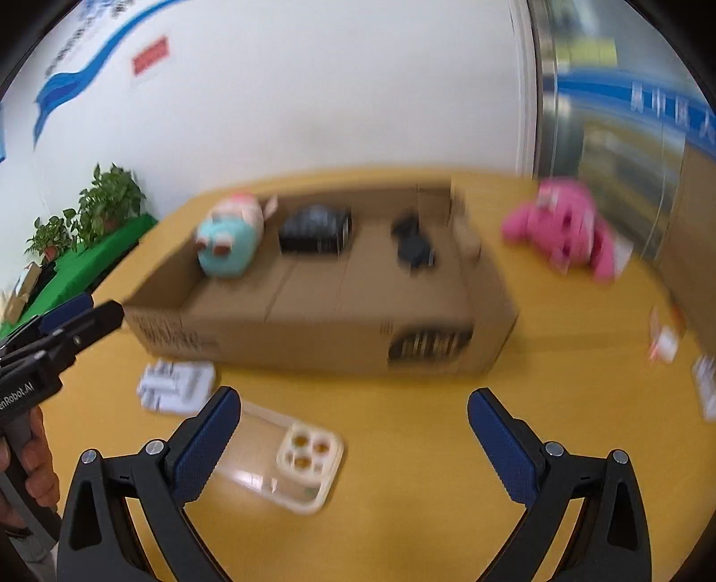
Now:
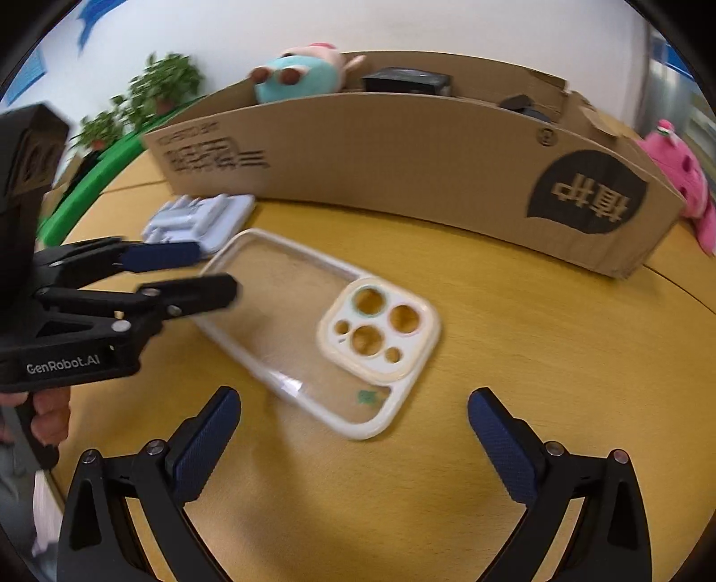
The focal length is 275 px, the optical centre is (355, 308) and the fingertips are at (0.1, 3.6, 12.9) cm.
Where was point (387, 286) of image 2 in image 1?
[309, 428]
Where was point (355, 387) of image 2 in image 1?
[302, 487]
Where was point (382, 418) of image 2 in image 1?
[318, 501]
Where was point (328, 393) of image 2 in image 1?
[287, 492]
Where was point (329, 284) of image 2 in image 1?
[276, 431]
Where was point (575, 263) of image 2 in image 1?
[438, 378]
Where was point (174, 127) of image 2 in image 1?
[146, 313]
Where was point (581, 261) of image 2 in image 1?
[442, 376]
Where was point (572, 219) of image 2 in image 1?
[421, 363]
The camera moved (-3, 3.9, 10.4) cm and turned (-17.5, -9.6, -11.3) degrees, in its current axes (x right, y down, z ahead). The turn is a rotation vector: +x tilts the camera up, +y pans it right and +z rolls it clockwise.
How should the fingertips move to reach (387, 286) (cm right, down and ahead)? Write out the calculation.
Same point in image 1: (309, 428)
Lens distortion: too large to triangulate
Estimated depth ≈ 13.6 cm
Right of the camera = (x − centre x) × depth ÷ focal length = (387 − 355) × 13.6 ÷ 275 = 1.6 cm
Down from the camera = (y − centre y) × depth ÷ focal length = (286 − 308) × 13.6 ÷ 275 = -1.1 cm
From the fingertips = (right, down, depth) − fingertips = (1.6, -1.1, 13.6) − (0.1, 3.6, 12.9) = (1.5, -4.7, 0.7) cm
Is that point where the fingertips would close? no
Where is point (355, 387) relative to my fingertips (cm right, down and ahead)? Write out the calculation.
Same point in image 1: (302, 487)
Lens distortion: too large to triangulate
Estimated depth ≈ 12.2 cm
Right of the camera = (x − centre x) × depth ÷ focal length = (355 − 355) × 12.2 ÷ 275 = 0.0 cm
Down from the camera = (y − centre y) × depth ÷ focal length = (387 − 308) × 12.2 ÷ 275 = 3.5 cm
From the fingertips = (right, down, depth) − fingertips = (0.0, 3.5, 12.2) − (0.1, 3.6, 12.9) = (-0.1, -0.1, -0.7) cm
Is that point where the fingertips would close? yes
